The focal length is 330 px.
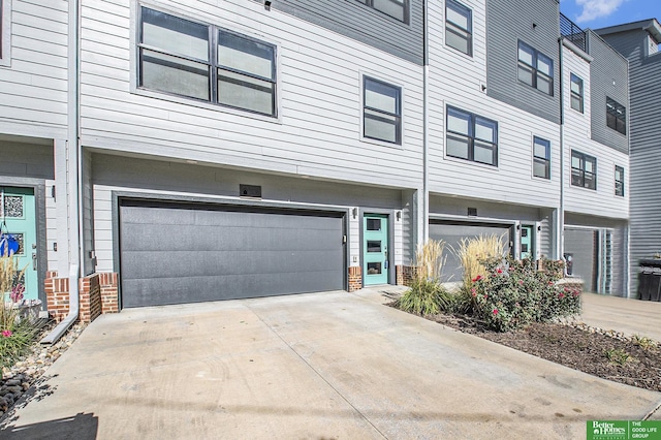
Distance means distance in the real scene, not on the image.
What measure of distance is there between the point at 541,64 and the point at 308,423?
13.8m

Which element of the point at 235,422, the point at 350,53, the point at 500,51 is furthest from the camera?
the point at 500,51

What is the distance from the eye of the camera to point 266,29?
6.44m

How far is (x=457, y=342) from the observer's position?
433cm

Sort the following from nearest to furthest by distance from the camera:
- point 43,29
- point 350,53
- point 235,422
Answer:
1. point 235,422
2. point 43,29
3. point 350,53

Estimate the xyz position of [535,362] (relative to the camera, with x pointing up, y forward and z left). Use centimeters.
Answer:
(-160, 368, -231)

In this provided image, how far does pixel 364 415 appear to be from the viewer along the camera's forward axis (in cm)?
258

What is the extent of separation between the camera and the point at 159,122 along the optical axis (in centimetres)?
545

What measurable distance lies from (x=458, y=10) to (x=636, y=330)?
29.1ft

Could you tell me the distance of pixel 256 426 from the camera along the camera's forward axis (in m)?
2.42

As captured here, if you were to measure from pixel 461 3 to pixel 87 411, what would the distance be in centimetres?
1173

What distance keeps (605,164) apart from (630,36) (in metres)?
6.30

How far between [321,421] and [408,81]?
7.95m

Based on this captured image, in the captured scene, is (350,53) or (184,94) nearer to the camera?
(184,94)

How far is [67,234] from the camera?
4773 mm

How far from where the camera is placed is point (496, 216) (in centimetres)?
1080

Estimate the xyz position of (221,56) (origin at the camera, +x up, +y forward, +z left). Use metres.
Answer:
(3.05, 6.07, 2.03)

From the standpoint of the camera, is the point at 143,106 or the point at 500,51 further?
the point at 500,51

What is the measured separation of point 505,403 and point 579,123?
13.8 metres

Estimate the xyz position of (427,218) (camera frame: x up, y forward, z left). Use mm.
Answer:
(39, 8305, -2458)

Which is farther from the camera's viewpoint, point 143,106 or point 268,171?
point 268,171

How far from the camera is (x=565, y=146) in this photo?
11.9 meters

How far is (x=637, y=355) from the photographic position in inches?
153
